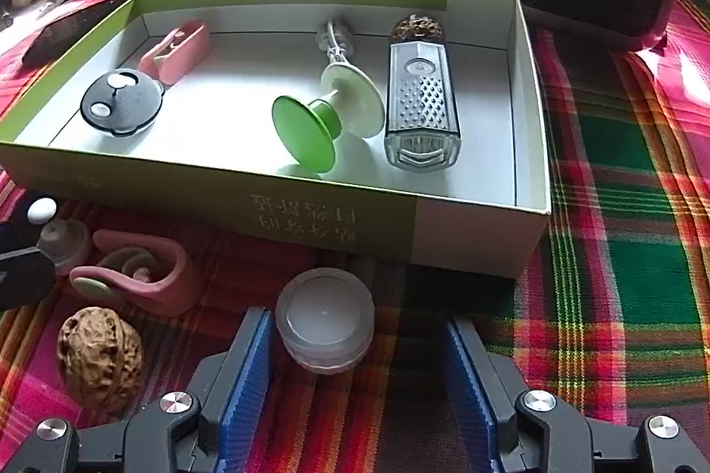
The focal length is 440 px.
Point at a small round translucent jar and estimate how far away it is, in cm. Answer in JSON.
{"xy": [325, 321], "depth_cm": 11.4}
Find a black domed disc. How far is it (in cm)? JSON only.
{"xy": [122, 103], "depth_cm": 18.8}
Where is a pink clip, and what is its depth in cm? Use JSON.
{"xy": [176, 46], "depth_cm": 22.9}
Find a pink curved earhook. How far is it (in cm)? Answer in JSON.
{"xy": [143, 275], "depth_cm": 12.7}
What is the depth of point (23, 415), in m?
0.110
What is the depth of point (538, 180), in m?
0.126
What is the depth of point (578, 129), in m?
0.182
